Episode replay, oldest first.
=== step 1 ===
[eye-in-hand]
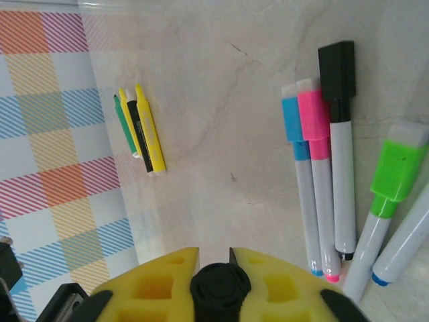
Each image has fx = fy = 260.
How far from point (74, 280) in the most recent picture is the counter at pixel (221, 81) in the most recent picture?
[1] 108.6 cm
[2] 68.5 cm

[2] 68.5 cm

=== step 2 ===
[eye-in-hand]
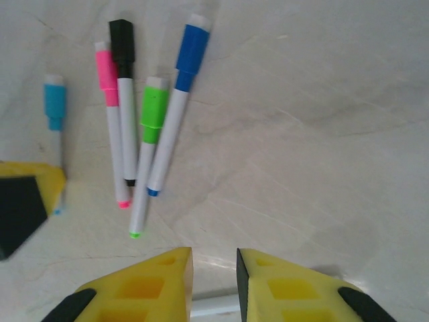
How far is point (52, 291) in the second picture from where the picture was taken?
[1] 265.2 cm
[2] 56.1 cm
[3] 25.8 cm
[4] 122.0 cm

[3] 25.8 cm

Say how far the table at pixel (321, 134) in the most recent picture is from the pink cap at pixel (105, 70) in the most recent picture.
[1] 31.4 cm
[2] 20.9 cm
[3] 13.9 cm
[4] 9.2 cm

[3] 13.9 cm

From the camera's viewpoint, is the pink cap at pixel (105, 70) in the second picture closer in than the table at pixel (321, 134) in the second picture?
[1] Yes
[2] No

[2] No

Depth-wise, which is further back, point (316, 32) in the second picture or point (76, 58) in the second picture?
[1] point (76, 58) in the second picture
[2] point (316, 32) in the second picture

[1] point (76, 58) in the second picture

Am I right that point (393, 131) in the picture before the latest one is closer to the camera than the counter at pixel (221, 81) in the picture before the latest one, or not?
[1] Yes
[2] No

[1] Yes

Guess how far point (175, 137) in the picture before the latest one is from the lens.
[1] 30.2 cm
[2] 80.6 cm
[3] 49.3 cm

[1] 30.2 cm

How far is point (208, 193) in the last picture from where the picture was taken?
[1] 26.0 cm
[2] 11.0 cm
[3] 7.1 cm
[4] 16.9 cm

[4] 16.9 cm

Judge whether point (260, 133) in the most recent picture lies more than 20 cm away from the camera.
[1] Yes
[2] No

[2] No

